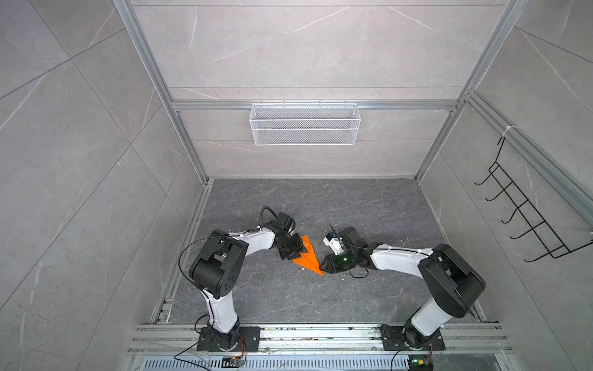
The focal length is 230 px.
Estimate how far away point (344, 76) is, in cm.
86.5
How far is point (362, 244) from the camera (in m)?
0.745
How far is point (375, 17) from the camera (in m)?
0.727
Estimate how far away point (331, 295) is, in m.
0.845
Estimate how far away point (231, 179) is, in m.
1.228
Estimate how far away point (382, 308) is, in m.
0.814
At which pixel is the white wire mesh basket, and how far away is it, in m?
(279, 127), 0.959 m
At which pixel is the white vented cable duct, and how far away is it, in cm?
(148, 363), 70.9 cm
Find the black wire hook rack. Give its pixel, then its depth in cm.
(530, 234), 65.3 cm
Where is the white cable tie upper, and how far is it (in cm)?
(508, 127), 71.5 cm
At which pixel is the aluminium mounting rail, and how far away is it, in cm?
(146, 338), 75.8 cm
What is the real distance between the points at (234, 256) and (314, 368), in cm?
48.9
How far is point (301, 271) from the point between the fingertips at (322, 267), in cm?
8.5
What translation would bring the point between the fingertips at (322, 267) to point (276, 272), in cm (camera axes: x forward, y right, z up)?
0.7, -18.4, -2.3
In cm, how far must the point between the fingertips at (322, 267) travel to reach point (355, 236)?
22.9
